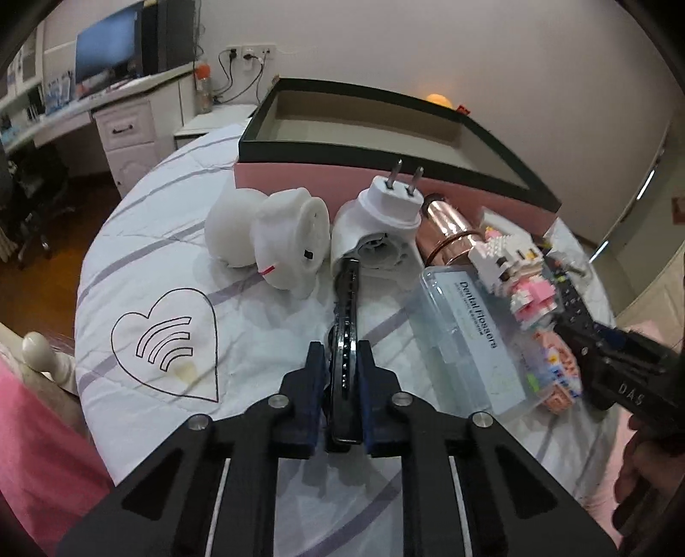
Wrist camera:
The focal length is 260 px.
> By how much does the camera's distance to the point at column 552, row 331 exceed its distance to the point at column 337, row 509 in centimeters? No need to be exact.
Just about 5 cm.
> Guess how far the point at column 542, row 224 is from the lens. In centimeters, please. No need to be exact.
Somewhere near 19 cm.
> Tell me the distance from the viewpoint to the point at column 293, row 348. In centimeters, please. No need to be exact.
The depth is 12 cm.
